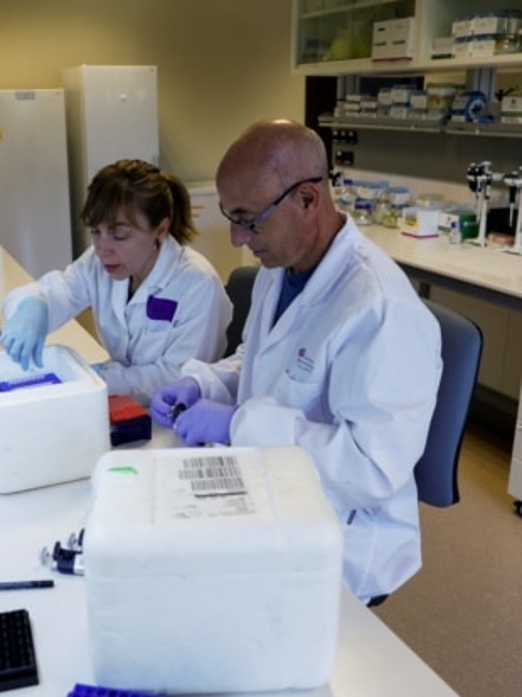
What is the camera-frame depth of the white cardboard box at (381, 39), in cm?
355.3
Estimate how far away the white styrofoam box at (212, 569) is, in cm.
80.1
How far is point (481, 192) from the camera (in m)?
3.209
